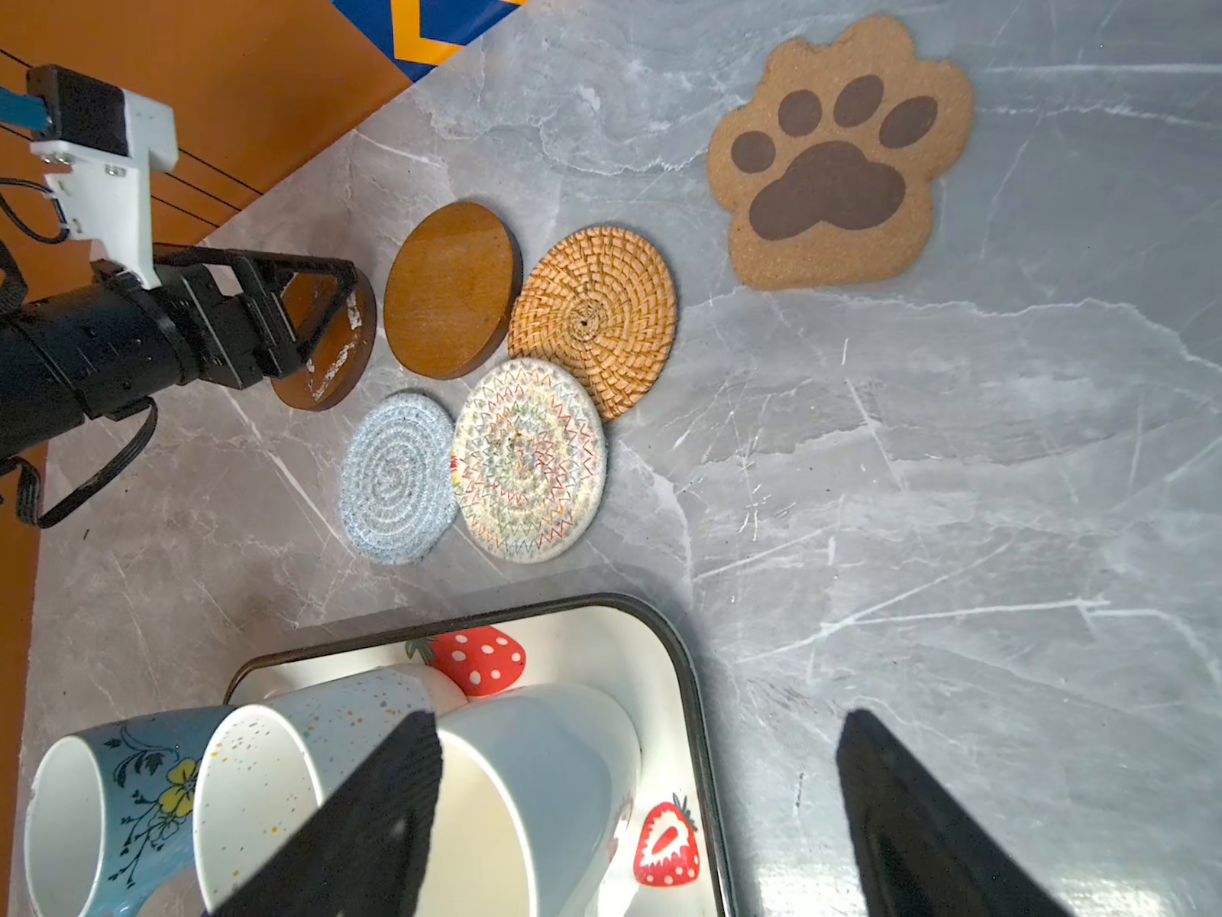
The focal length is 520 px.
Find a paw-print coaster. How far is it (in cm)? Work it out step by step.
Location: (829, 157)
Opposite edges: (815, 46), (881, 279)
Span in the image = sqrt((881 - 815)^2 + (279 - 46)^2) = 242 px
Physical span ≈ 11.9 cm
Distance from the camera = focal length * physical span / span in the image = 520 * 11.9 / 242 = 25.6 cm
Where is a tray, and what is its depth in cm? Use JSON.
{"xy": [599, 641], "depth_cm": 25.7}
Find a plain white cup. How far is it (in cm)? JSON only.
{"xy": [538, 746], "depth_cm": 17.8}
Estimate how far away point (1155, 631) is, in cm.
17.8
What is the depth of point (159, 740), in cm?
27.0
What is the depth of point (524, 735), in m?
0.179
